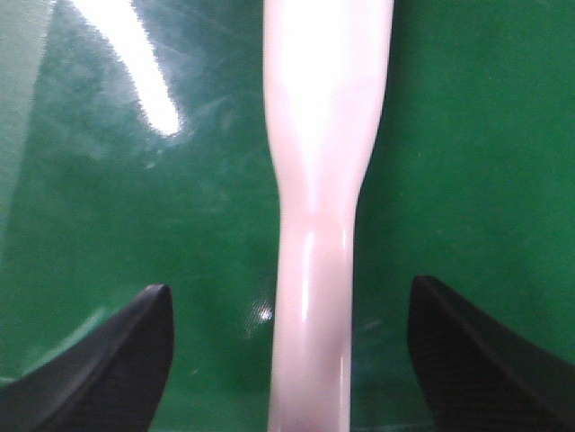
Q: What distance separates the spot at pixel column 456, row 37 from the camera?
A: Roughly 19.2 cm.
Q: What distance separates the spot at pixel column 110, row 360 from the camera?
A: Roughly 8.5 cm.
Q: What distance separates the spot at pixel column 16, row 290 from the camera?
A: Roughly 20.7 cm.
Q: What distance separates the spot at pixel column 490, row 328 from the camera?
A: Roughly 8.9 cm.
